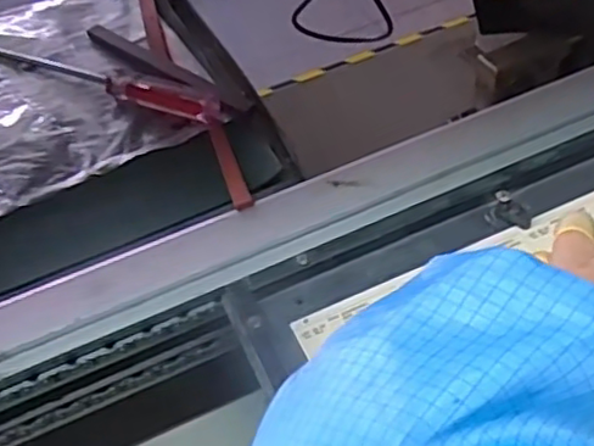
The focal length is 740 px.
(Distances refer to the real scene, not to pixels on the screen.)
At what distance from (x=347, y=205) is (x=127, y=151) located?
146mm

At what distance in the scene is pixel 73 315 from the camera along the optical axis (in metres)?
0.371

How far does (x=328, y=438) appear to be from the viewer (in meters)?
0.193

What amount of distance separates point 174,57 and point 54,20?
4.82 inches

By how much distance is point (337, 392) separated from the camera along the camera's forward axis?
204mm

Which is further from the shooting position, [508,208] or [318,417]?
[508,208]

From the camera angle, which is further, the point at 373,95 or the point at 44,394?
the point at 373,95

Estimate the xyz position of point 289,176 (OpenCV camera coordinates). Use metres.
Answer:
(-0.005, -0.027, 0.435)

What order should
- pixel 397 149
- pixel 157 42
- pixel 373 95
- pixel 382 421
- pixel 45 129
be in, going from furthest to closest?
pixel 373 95 > pixel 157 42 > pixel 45 129 > pixel 397 149 > pixel 382 421

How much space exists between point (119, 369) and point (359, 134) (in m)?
0.332

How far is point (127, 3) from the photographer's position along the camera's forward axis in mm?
581

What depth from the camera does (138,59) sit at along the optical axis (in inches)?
20.57

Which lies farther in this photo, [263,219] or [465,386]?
[263,219]

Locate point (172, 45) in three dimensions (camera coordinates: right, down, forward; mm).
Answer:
(-89, -126, 531)

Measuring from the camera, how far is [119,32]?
551mm

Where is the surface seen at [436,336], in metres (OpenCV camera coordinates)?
(0.039, 0.032, 0.206)

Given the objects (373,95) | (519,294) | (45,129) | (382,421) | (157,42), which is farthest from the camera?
(373,95)

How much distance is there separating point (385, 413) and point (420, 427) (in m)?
0.010

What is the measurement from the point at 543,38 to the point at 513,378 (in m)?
0.454

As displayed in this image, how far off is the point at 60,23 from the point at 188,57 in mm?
123

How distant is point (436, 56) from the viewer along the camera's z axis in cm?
66.2

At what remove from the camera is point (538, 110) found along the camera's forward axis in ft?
1.461

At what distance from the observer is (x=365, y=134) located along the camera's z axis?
64.2 cm
